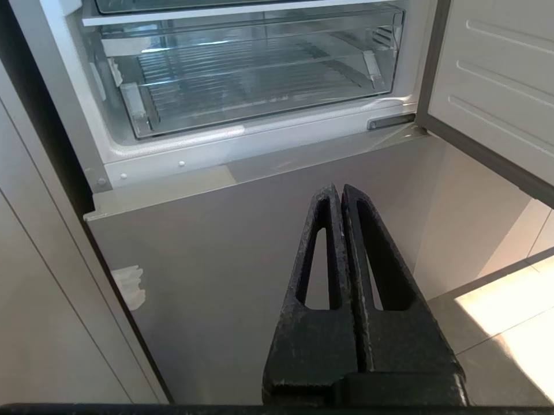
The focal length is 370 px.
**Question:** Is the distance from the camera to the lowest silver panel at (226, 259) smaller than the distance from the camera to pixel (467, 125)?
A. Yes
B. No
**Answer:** B

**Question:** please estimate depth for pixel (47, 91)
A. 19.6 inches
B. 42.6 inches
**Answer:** A

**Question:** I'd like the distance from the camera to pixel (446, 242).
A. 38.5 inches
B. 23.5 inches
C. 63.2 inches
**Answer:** A

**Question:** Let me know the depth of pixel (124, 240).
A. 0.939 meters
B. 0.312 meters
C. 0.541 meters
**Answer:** C

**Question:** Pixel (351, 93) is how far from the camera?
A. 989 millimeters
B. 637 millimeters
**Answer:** B

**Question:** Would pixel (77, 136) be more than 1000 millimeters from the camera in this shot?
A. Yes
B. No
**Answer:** B

